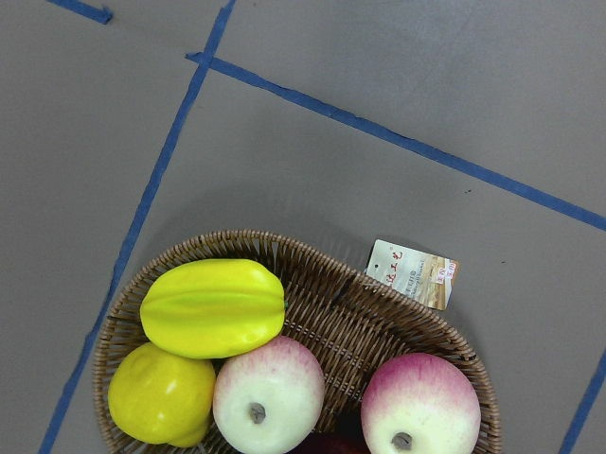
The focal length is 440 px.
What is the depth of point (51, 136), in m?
0.372
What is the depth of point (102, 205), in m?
0.371
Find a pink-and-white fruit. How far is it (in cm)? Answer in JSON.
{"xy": [419, 409], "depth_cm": 28.0}
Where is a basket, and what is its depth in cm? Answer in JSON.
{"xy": [356, 323], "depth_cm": 35.2}
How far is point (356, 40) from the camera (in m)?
0.358
